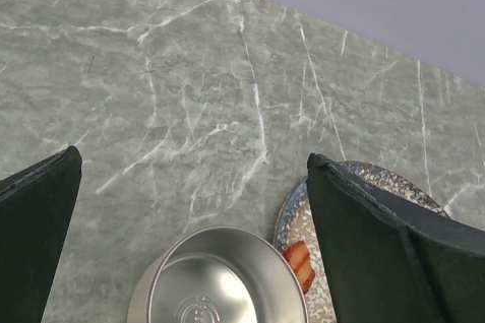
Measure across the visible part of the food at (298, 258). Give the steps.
True size: about 3.6 cm
Opposite edges: (291, 245), (312, 282)
Size in pixels = sqrt((312 - 291)^2 + (282 - 245)^2) = 43 px
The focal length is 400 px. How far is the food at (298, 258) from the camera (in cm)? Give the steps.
Distance = focal length * true size / size in pixels = 400 * 3.6 / 43 = 33.5 cm
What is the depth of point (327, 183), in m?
0.125
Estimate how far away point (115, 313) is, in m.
0.286
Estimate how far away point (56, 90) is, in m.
0.359
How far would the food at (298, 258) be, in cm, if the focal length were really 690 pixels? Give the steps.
Distance = focal length * true size / size in pixels = 690 * 3.6 / 43 = 57.8 cm
